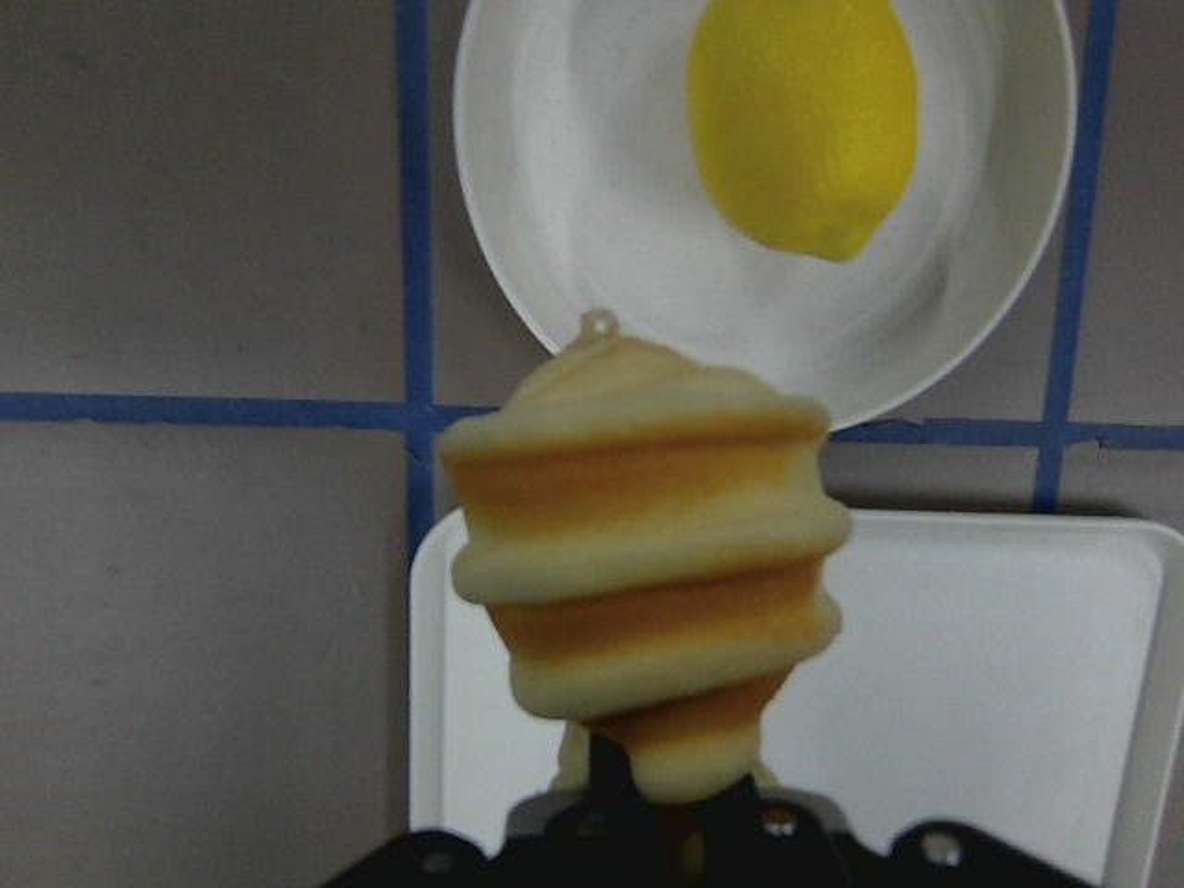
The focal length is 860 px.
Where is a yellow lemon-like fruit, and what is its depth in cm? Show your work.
Location: (807, 110)
Opposite edges: (690, 131), (916, 131)
Apparent span = 916 − 690 = 226 px
Real span ≈ 6.4 cm
Distance = focal length × real span / apparent span = 860 × 6.4 / 226 = 24.4 cm
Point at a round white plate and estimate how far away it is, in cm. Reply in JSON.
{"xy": [555, 185], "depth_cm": 29.1}
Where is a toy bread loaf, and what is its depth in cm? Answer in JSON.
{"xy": [639, 574], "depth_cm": 12.3}
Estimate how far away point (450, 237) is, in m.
0.298
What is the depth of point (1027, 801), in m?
0.361
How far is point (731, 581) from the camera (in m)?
0.127
